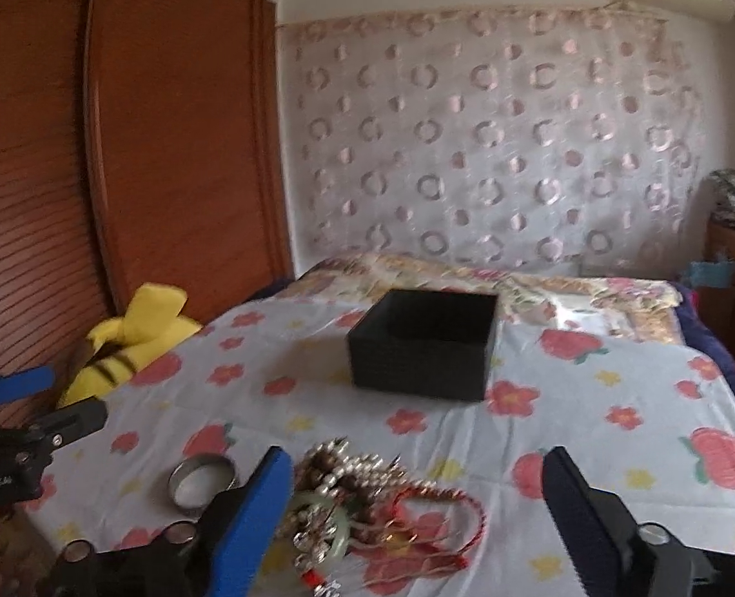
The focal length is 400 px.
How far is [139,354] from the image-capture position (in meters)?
0.705

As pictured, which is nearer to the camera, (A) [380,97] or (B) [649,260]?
(B) [649,260]

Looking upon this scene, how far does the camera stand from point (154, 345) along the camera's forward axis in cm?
73.3

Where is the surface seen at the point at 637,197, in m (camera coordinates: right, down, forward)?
(1.383, -0.586, 1.695)

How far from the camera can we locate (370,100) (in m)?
2.064

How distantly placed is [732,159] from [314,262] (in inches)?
103.60

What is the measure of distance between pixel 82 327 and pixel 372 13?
6.944 ft

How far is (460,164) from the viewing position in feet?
6.652

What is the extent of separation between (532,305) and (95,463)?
1170 millimetres

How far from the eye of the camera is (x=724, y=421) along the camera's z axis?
24.5cm

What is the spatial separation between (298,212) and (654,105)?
2.173 m

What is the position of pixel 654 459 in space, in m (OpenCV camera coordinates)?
(0.222, 0.120, 0.231)

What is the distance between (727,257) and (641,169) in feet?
2.109

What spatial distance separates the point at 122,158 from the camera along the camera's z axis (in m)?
0.815

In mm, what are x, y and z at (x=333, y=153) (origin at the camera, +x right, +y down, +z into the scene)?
(-220, -868, 2259)

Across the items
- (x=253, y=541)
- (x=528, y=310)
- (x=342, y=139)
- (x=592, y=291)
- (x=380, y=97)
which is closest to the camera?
(x=253, y=541)

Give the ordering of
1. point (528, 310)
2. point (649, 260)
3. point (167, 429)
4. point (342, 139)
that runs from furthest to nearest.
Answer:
point (342, 139), point (649, 260), point (528, 310), point (167, 429)

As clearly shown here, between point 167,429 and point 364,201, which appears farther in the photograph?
point 364,201

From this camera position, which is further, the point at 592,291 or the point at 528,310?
the point at 592,291

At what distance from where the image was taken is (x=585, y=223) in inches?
74.16

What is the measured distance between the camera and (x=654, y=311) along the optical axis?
101.5 centimetres

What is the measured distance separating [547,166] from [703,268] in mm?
953

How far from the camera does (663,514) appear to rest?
0.182m
